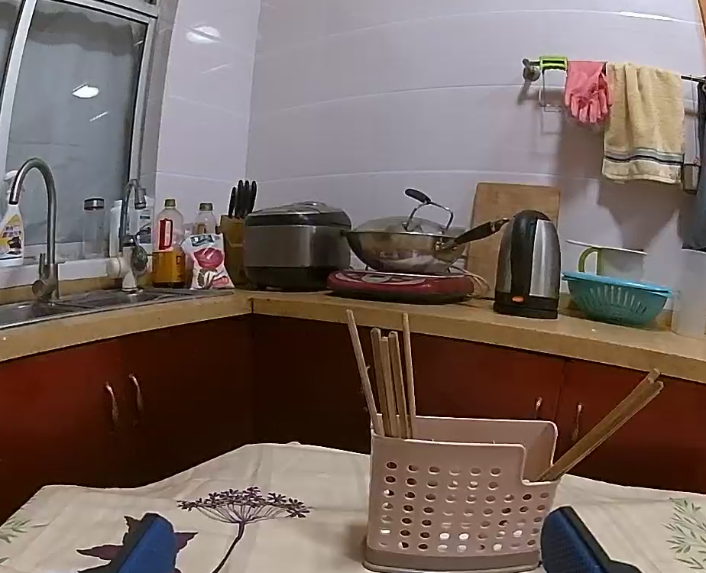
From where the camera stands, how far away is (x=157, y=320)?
0.86 m

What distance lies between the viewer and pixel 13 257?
3.554 feet

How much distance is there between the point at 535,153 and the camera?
1.30 meters

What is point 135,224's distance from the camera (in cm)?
132.9

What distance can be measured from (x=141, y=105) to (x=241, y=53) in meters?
0.50

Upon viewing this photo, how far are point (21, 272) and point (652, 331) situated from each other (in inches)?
63.75

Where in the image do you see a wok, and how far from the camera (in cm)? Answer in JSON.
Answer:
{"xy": [409, 244], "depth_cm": 112.7}

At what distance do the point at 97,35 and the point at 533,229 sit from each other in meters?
1.62

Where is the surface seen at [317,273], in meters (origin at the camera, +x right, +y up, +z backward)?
(-0.094, 0.037, -1.250)

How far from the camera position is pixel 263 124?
71.40 inches

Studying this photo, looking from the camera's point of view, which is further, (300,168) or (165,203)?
(300,168)

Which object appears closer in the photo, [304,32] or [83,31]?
[83,31]

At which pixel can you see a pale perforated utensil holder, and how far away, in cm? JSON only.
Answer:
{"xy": [455, 508], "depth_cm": 38.1}

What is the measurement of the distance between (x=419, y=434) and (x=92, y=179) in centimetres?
148.6

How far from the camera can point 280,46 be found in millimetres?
1764

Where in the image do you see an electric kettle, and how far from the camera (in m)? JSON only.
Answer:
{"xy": [529, 265], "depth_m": 0.935}

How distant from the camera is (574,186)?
1249mm

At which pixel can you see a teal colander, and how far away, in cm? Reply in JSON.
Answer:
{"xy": [619, 296], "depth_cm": 95.0}

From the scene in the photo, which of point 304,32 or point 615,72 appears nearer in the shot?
point 615,72

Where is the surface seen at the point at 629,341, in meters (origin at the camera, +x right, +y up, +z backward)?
(0.509, -0.079, -0.754)

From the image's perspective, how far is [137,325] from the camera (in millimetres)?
819
